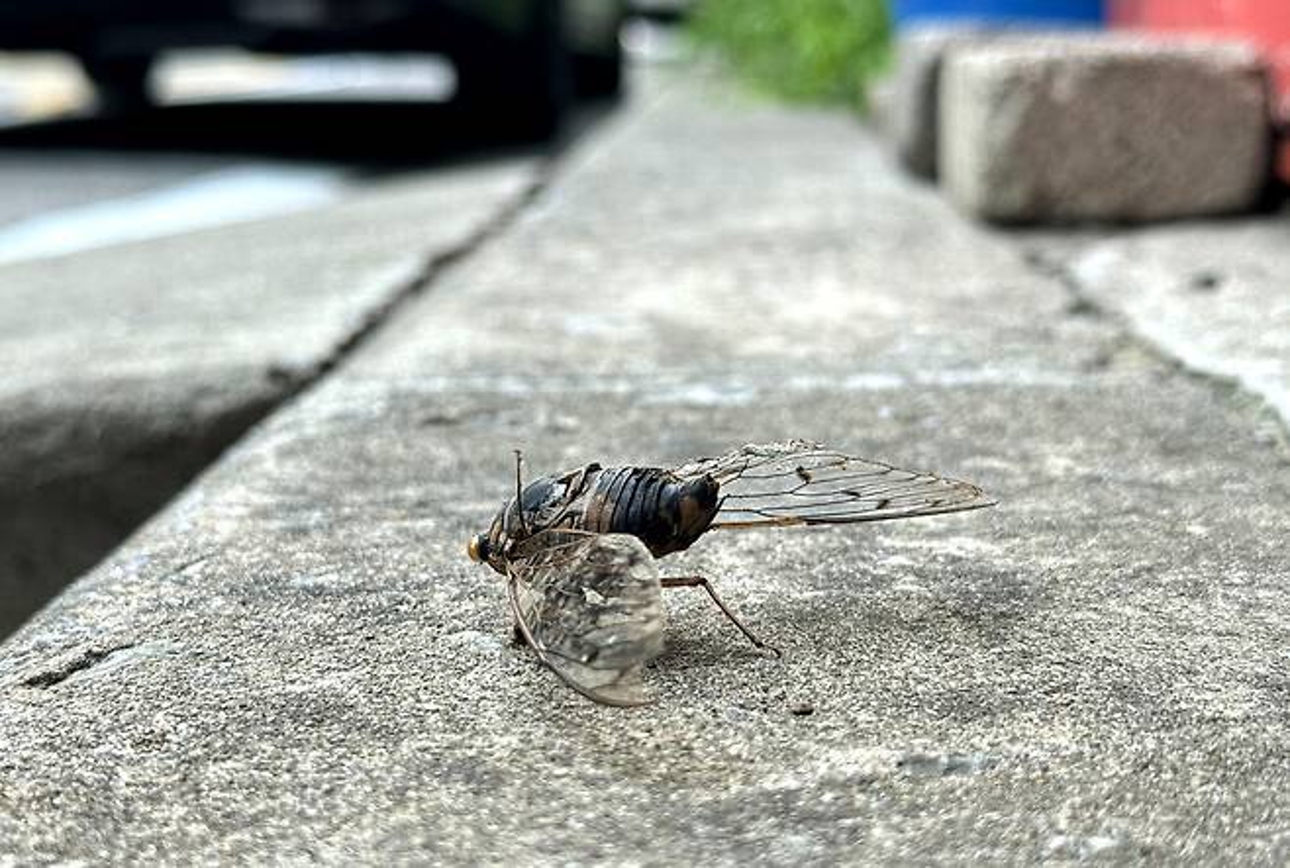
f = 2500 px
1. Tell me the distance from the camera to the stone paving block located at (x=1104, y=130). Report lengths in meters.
1.461
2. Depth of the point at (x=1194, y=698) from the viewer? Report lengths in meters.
0.683
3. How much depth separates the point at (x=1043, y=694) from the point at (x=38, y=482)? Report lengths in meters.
0.381
